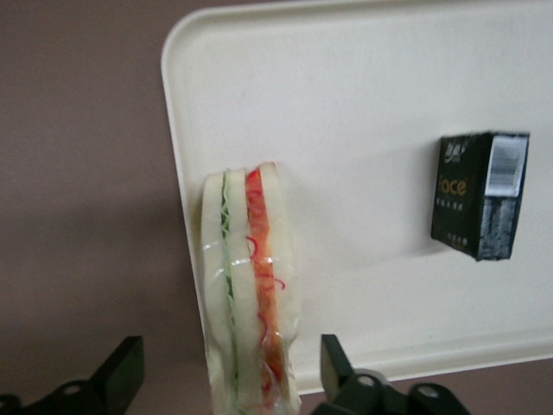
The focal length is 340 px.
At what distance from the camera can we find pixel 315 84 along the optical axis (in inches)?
8.84

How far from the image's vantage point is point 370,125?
231 mm

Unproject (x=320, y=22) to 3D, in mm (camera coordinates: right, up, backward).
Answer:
(28, 124, -218)

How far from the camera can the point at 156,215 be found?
23.4 cm

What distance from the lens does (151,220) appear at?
0.23 meters

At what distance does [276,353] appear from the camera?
157 millimetres

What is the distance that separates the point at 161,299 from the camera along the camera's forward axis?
0.24 metres

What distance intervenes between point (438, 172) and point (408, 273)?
0.08 metres

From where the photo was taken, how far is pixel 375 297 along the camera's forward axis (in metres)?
0.25

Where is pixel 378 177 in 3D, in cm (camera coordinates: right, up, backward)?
(7.0, 2.4, -23.8)

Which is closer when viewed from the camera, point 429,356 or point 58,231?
point 58,231

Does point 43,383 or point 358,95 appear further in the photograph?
point 43,383

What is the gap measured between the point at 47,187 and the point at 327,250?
0.650 ft

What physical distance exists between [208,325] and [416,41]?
0.22 m

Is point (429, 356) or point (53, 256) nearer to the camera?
point (53, 256)

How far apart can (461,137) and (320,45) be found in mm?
108

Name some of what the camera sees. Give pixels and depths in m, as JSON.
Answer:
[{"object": "sandwich", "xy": [248, 285], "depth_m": 0.168}, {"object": "small black box", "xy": [480, 194], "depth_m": 0.191}, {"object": "cream tray", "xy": [363, 111], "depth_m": 0.229}]

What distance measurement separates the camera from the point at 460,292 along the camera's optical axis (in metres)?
0.26
